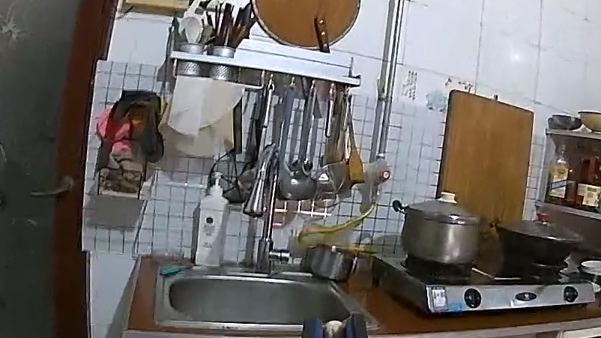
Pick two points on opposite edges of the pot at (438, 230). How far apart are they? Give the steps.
Actual span ≈ 23.5 cm
Edge pixels: (401, 237), (480, 224)
Span in pixels = √((480 − 401)² + (237 − 224)²) = 80 px
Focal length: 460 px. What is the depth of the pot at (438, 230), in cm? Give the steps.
Distance from the camera = focal length × actual span / span in pixels = 460 × 23.5 / 80 = 135.1 cm
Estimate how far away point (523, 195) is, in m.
1.817
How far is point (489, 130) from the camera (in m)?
1.715
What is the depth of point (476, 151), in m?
1.705
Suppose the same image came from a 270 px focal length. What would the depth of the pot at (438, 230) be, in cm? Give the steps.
Distance from the camera = focal length × actual span / span in pixels = 270 × 23.5 / 80 = 79.3 cm
